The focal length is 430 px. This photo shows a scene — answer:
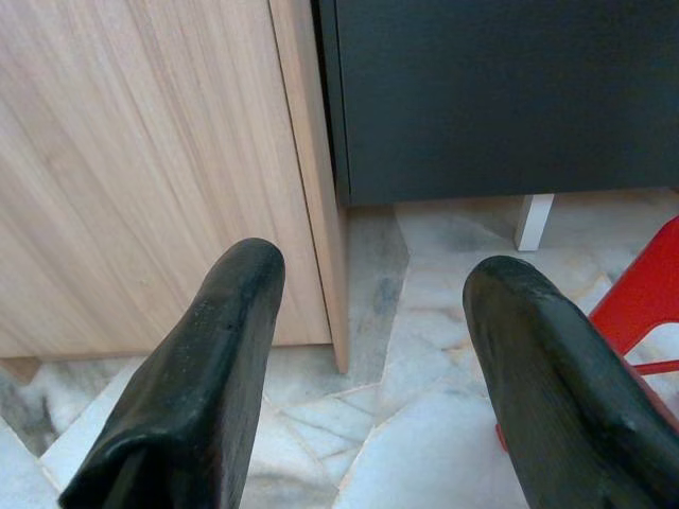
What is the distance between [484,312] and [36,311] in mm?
696

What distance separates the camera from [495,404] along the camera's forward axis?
0.092 metres

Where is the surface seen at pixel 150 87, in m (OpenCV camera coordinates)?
(-0.168, -0.144, 0.373)

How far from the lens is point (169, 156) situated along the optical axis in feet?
1.387

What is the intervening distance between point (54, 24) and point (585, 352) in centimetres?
42.7

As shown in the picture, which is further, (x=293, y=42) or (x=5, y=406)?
(x=5, y=406)

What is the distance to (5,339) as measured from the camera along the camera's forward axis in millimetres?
659

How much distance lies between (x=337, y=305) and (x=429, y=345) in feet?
0.784

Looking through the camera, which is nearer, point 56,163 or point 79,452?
point 56,163

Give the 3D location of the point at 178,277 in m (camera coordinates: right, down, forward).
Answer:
(-0.210, 0.031, 0.552)

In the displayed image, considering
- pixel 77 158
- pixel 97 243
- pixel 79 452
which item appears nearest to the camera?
pixel 77 158

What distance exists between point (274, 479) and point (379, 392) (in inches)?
7.96

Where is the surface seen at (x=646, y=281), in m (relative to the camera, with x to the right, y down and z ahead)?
(0.240, 0.022, 0.339)

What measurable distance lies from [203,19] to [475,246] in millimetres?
717

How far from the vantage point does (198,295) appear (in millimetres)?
78

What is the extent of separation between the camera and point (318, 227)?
1.604 feet

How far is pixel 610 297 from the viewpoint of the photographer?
0.385 m

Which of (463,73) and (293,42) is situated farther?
(463,73)

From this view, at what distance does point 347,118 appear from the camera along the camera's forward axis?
57.7cm

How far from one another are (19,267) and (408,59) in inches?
21.68

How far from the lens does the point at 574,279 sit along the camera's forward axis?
0.831 m

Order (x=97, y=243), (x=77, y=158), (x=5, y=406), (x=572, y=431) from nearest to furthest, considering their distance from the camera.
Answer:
(x=572, y=431), (x=77, y=158), (x=97, y=243), (x=5, y=406)

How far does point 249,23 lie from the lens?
0.336m
